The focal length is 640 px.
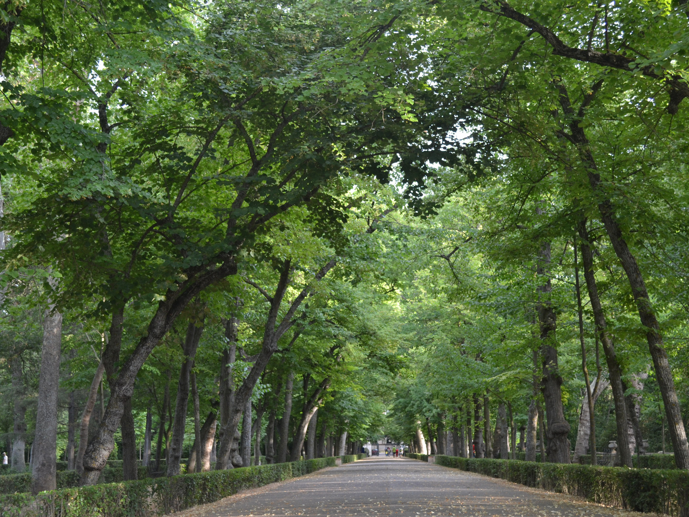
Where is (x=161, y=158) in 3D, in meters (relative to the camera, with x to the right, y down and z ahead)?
(-3.33, -1.83, 11.83)

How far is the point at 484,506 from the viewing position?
13086mm

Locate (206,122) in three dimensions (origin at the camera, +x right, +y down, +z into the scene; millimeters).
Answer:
(-2458, -2418, 11545)

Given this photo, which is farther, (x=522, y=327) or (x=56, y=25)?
(x=522, y=327)

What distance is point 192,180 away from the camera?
13.4 meters

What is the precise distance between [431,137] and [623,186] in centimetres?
355

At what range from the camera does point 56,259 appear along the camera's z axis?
38.3 feet

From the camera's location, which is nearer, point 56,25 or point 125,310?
point 56,25

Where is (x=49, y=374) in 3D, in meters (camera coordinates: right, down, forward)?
(-6.95, 2.72, 15.32)

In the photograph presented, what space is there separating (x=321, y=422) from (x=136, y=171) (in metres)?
40.1

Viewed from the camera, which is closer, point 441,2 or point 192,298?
point 441,2

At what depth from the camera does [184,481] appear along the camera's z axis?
1400cm

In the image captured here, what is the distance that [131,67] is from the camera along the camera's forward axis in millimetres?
9457

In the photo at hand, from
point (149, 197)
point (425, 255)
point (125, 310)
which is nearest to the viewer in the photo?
point (149, 197)

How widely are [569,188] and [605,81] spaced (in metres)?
2.30

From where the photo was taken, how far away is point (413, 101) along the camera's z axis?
8.94m

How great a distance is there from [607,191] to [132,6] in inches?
320

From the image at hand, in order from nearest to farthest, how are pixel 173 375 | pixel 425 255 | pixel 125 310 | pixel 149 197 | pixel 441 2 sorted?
pixel 441 2 → pixel 149 197 → pixel 125 310 → pixel 425 255 → pixel 173 375

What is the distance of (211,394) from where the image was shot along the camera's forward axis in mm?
28031

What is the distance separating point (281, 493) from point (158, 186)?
982 cm

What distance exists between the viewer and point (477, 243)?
1720 centimetres

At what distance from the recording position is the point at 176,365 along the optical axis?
25.0 metres

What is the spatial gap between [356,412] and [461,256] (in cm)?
3033
